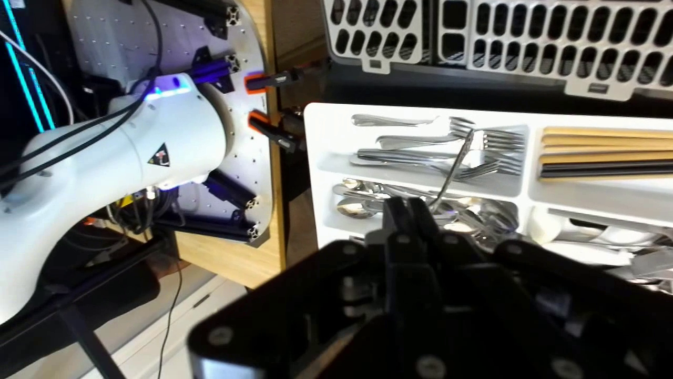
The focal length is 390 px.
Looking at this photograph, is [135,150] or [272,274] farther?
[272,274]

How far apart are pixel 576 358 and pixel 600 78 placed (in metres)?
0.274

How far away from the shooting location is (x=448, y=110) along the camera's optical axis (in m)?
0.429

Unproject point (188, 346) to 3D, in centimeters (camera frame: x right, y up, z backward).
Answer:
(-3.2, -3.3, -8.1)

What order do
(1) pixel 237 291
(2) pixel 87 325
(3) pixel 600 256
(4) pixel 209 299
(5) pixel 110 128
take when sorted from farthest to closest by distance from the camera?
1. (1) pixel 237 291
2. (4) pixel 209 299
3. (2) pixel 87 325
4. (5) pixel 110 128
5. (3) pixel 600 256

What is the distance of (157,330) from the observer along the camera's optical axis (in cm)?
170.7

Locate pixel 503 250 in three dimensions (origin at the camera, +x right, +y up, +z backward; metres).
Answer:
(0.052, -0.019, -0.122)

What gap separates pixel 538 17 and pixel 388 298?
261 mm

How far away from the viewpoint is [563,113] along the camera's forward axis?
16.14 inches

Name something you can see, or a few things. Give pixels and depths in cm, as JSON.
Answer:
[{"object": "slim silver utensil", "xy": [452, 171], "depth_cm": 48.2}]

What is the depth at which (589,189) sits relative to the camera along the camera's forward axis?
417 millimetres

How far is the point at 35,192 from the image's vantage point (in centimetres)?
44.0

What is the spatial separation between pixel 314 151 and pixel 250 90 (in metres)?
0.142

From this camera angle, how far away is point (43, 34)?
2.385ft

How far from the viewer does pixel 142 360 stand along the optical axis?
5.361 ft

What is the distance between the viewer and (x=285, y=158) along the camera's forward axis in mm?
704

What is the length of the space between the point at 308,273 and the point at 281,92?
58.2 cm

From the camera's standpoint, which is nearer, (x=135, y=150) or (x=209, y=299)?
(x=135, y=150)
